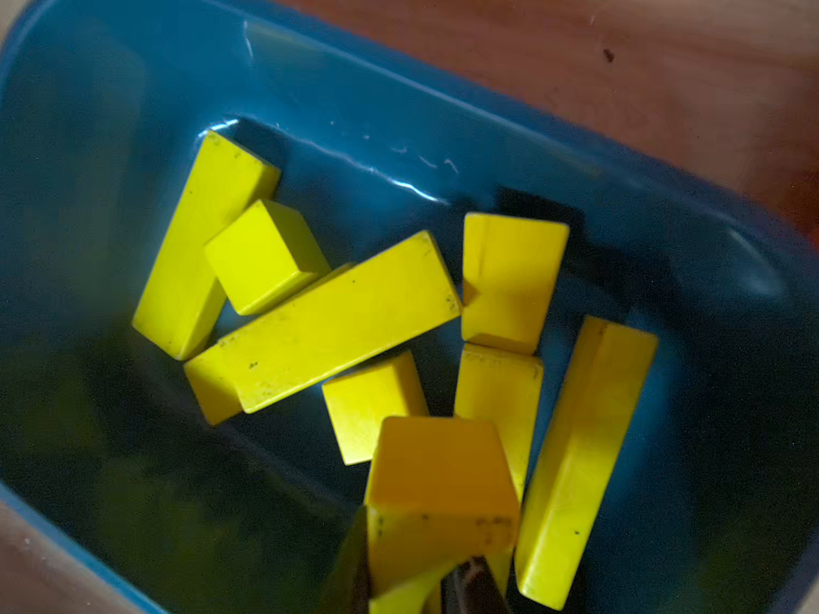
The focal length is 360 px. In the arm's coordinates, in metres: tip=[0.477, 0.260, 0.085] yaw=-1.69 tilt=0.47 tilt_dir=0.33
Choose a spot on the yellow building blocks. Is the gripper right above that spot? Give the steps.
Yellow building blocks: pixel (323, 326)
Spot straight below the gripper: (414, 525)
Error right in the picture: about -0.041 m
Error up in the picture: about 0.045 m
Picture right, in the arm's axes = (cos(yaw), sin(yaw)) = (cos(-1.69), sin(-1.69)) = (-0.119, -0.993)
Picture up, in the arm's axes = (-sin(yaw), cos(yaw)) = (0.993, -0.119)
Move = error right * picture right + error up * picture up = -0.041 * (-0.119, -0.993) + 0.045 * (0.993, -0.119) = (0.050, 0.035) m
Goal = tip + move = (0.477, 0.260) + (0.050, 0.035) = (0.527, 0.295) m
Length of the move = sqrt(0.050^2 + 0.035^2) = 0.061 m
Lined up (within 0.02 m)? 0.061 >= 0.02, so no
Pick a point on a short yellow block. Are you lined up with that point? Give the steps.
Short yellow block: pixel (439, 477)
Spot straight below the gripper: (414, 525)
Error right in the picture: about 0.010 m
Error up in the picture: about 0.021 m
Picture right, in the arm's axes = (cos(yaw), sin(yaw)) = (cos(-1.69), sin(-1.69)) = (-0.119, -0.993)
Picture up, in the arm's axes = (-sin(yaw), cos(yaw)) = (0.993, -0.119)
Move = error right * picture right + error up * picture up = 0.010 * (-0.119, -0.993) + 0.021 * (0.993, -0.119) = (0.020, -0.012) m
Goal = tip + move = (0.477, 0.260) + (0.020, -0.012) = (0.497, 0.248) m
Length of the move = sqrt(0.020^2 + (-0.012)^2) = 0.023 m
Lined up (within 0.02 m)? 0.023 >= 0.02, so no
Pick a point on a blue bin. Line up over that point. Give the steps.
Blue bin: pixel (70, 112)
Spot straight below the gripper: (414, 525)
Error right in the picture: about -0.128 m
Error up in the picture: about 0.115 m
Picture right, in the arm's axes = (cos(yaw), sin(yaw)) = (cos(-1.69), sin(-1.69)) = (-0.119, -0.993)
Picture up, in the arm's axes = (-sin(yaw), cos(yaw)) = (0.993, -0.119)
Move = error right * picture right + error up * picture up = -0.128 * (-0.119, -0.993) + 0.115 * (0.993, -0.119) = (0.129, 0.113) m
Goal = tip + move = (0.477, 0.260) + (0.129, 0.113) = (0.606, 0.373) m
Length of the move = sqrt(0.129^2 + 0.113^2) = 0.171 m
Lined up before the move (within 0.02 m)? 0.171 >= 0.02, so no
